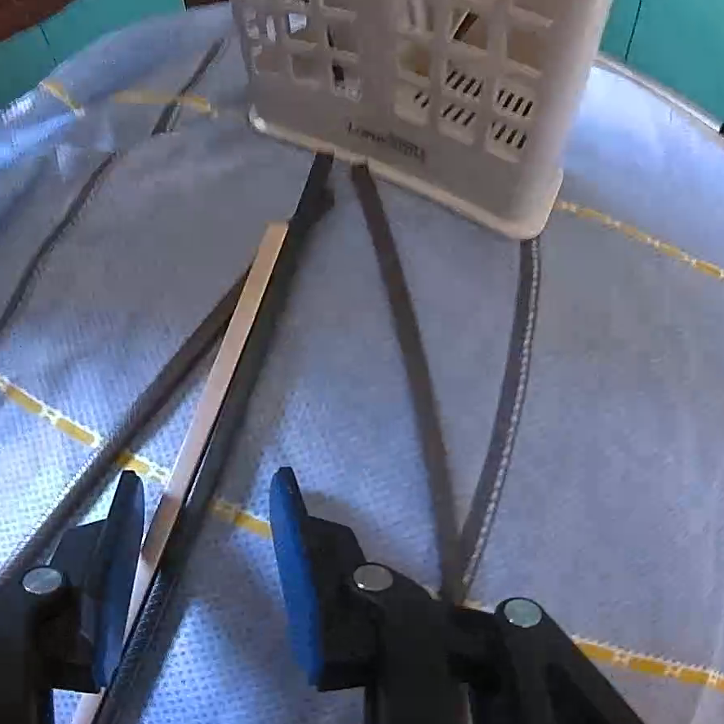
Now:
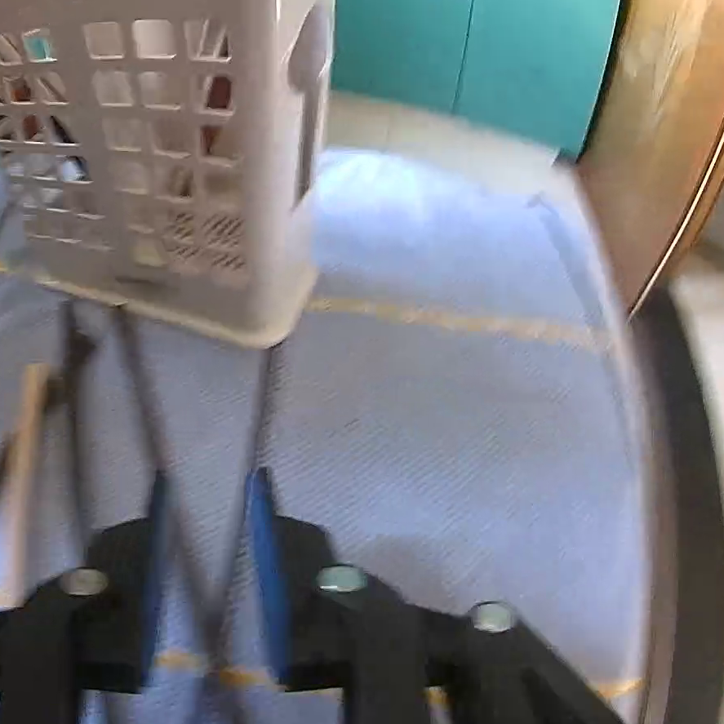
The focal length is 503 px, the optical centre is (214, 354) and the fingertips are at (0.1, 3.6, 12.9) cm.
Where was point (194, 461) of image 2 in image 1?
[448, 351]
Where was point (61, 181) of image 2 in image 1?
[316, 9]
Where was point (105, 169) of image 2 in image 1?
[380, 2]
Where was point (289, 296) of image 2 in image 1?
[549, 189]
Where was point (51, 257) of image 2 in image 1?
[279, 99]
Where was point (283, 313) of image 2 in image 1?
[542, 206]
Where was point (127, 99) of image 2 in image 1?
out of view
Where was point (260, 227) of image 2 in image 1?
[556, 99]
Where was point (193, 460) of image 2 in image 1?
[447, 350]
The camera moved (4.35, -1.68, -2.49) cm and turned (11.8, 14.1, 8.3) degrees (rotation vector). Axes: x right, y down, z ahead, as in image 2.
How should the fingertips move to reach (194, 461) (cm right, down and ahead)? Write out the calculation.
Same point in image 1: (448, 351)
Lens distortion: too large to triangulate
Depth by eye ≈ 17.6 cm
Right of the camera = (x - centre x) * depth / focal length = (194 - 214) * 17.6 / 503 = -0.7 cm
Down from the camera = (y - centre y) * depth / focal length = (461 - 354) * 17.6 / 503 = 3.7 cm
From the fingertips = (right, down, depth) - fingertips = (-0.7, 3.7, 17.6) - (0.1, 3.6, 12.9) = (-0.8, 0.1, 4.7) cm
Between the fingers? no
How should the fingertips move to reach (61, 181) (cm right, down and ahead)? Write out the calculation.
Same point in image 1: (316, 9)
Lens distortion: too large to triangulate
Depth by eye ≈ 18.7 cm
Right of the camera ≈ -6.2 cm
Down from the camera ≈ -7.0 cm
From the fingertips = (right, down, depth) - fingertips = (-6.2, -7.0, 18.7) - (0.1, 3.6, 12.9) = (-6.3, -10.6, 5.8) cm
Between the fingers? no
